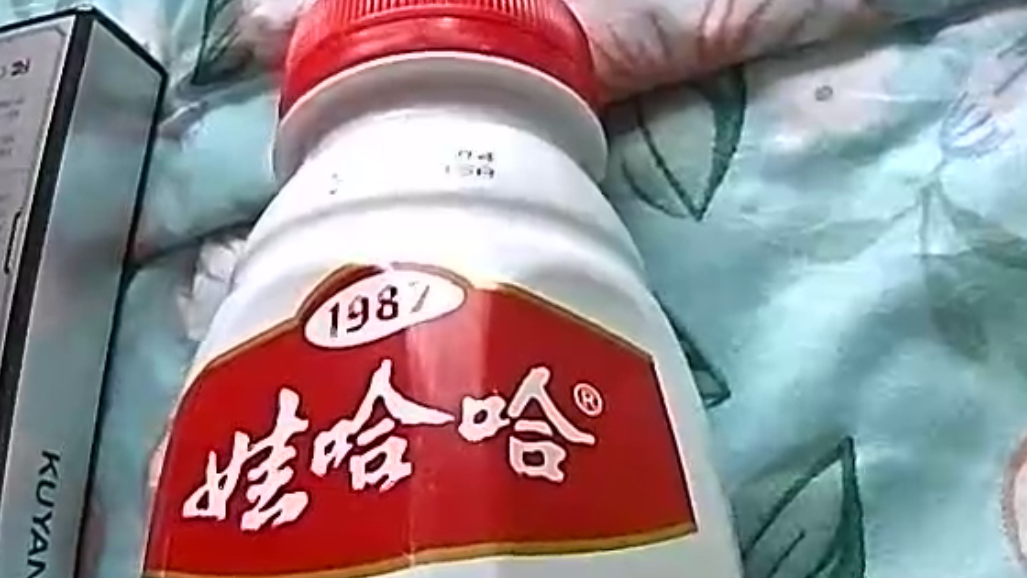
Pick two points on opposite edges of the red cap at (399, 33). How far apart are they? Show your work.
Real span ≈ 3.4 cm
Edges: (293, 34), (583, 32)
Span in the image = √((583 - 293)² + (34 - 32)²) = 290 px
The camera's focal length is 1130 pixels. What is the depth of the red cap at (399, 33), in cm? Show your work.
Depth = focal length × real span / span in the image = 1130 × 3.4 / 290 = 13.2 cm
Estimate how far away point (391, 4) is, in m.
0.123
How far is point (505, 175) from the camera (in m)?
0.107
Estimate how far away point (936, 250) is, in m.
0.117
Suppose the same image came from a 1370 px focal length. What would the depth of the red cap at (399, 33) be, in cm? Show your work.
Depth = focal length × real span / span in the image = 1370 × 3.4 / 290 = 16.1 cm
